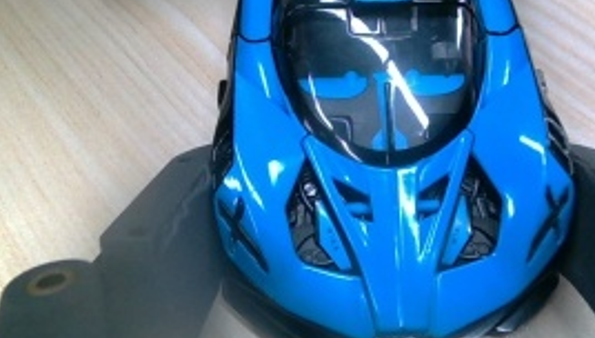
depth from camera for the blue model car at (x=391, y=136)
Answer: around 7.6 centimeters
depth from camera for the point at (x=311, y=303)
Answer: around 8.4 centimeters
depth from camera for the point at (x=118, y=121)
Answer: around 12.7 centimeters
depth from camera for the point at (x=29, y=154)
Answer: around 12.4 centimeters
